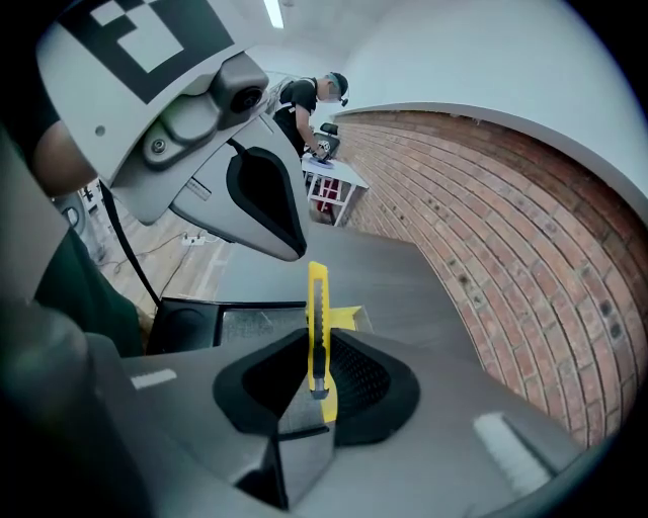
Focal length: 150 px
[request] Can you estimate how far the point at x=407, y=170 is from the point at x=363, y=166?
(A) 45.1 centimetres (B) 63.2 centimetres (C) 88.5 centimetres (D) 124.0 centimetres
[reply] (B)
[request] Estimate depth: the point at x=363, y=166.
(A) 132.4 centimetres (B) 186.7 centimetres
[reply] (A)
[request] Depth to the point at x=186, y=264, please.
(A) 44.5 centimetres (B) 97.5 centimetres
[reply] (B)
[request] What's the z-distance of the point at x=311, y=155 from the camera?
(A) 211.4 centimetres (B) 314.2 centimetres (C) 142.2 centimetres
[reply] (C)
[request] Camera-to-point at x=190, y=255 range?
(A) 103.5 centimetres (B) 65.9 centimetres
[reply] (A)
